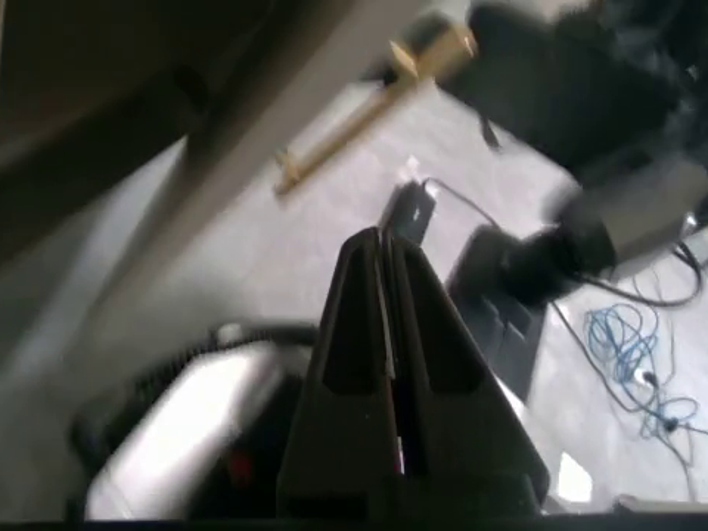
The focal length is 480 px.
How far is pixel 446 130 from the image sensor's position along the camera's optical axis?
1.50 meters

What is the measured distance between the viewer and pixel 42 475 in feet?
1.92

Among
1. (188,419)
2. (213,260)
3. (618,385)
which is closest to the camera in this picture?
(188,419)

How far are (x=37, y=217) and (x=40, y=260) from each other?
12.8cm

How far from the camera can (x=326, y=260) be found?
3.349 feet

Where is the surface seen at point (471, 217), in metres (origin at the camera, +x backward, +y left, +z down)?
(-1.449, -0.351, -0.143)

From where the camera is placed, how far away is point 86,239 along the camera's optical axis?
69.2 cm

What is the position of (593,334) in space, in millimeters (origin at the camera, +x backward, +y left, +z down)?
(-1679, -837, 240)

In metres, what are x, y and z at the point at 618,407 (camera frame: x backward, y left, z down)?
(-1.664, -0.921, 0.496)

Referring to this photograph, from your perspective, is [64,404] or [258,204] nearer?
[64,404]

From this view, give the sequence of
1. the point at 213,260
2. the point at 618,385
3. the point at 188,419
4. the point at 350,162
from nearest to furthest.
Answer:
the point at 188,419 < the point at 213,260 < the point at 350,162 < the point at 618,385

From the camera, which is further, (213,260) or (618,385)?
(618,385)

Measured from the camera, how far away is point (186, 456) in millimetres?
503

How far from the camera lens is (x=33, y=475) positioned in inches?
22.83

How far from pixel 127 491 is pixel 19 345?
0.928 feet

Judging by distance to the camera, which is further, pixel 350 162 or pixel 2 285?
pixel 350 162

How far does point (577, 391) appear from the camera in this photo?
1529 mm

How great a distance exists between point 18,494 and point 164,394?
0.25 metres

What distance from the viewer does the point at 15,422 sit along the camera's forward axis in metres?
0.58

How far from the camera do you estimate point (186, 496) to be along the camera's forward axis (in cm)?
49.5

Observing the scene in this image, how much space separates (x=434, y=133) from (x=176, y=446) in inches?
46.92

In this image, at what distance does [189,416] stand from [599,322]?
160.8cm

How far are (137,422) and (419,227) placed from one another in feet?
2.63
